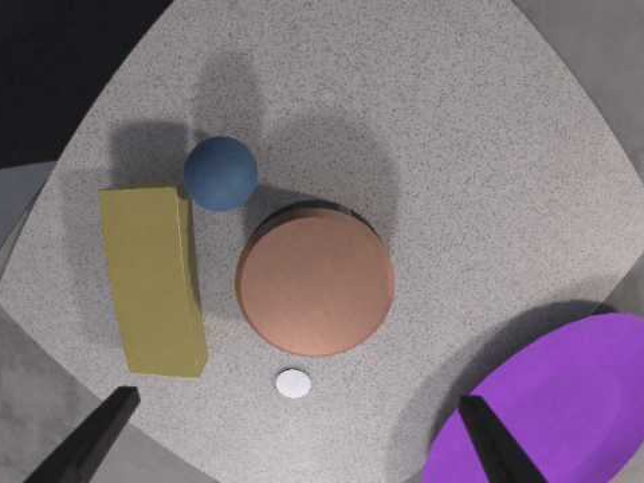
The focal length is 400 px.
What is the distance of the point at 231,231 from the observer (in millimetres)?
230

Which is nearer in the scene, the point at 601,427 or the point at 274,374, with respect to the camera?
the point at 274,374

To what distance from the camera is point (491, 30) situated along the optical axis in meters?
0.20

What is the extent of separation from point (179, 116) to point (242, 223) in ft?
0.24

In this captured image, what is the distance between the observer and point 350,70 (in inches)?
8.18

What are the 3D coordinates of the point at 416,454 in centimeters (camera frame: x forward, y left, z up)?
(27.8, -7.4, -16.9)

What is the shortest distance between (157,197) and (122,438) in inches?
8.59

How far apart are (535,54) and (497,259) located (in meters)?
0.14

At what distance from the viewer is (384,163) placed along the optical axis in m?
0.22

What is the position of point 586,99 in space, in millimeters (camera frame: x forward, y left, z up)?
(210, -175, 94)

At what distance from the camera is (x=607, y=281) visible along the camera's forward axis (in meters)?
0.24

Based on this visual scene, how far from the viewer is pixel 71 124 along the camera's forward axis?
2.756ft

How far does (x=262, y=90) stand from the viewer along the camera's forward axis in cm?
21.0

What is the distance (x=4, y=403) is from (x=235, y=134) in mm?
338

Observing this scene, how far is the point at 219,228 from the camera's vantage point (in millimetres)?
230

